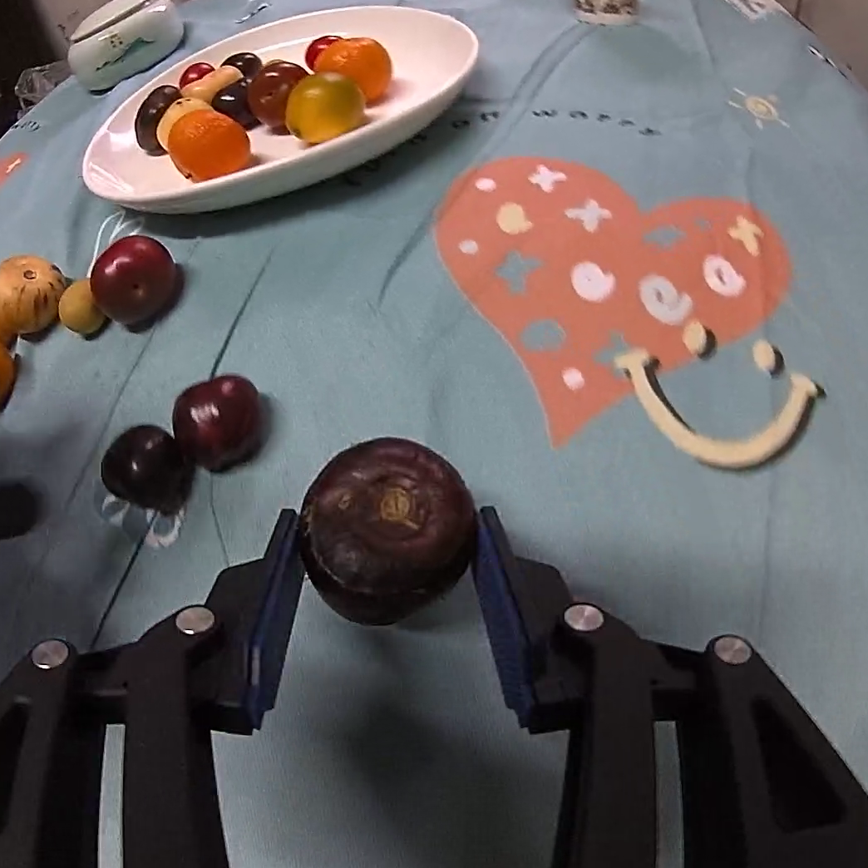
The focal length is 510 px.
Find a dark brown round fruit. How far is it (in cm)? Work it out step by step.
Position in the image: (387, 516)
Opposite edges: (309, 576), (461, 479)
Apparent size = sqrt((461 - 309)^2 + (576 - 479)^2) = 180 px
Actual size ≈ 4.1 cm
Distance = focal length * actual size / apparent size = 510 * 4.1 / 180 = 11.6 cm
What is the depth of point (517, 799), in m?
0.102
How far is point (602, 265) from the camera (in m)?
0.182
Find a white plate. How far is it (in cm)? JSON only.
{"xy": [432, 51], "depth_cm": 27.6}
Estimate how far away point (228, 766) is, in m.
0.116
